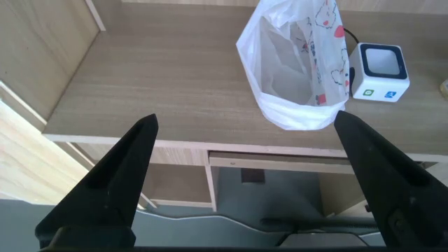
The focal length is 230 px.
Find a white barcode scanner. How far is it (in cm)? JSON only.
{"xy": [379, 71], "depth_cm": 45.8}
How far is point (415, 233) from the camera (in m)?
0.073
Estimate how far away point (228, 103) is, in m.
0.480
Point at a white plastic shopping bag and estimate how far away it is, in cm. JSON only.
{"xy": [297, 63], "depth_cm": 53.7}
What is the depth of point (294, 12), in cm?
56.9
